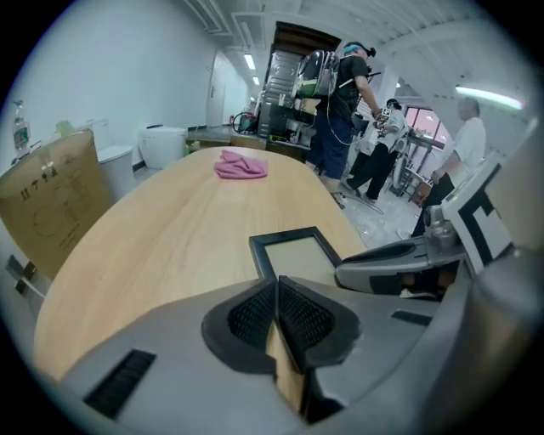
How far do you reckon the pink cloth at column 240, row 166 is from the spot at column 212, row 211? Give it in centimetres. Around 18.9 cm, point to point.
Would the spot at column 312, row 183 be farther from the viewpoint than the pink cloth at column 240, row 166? yes
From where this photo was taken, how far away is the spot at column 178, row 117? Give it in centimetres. Looks like 158.2 cm.
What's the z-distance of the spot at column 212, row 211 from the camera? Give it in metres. Its depth is about 0.201 m.
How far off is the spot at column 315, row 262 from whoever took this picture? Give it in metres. It's about 0.155 m away.
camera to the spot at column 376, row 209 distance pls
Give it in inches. 58.8 in, roughly.
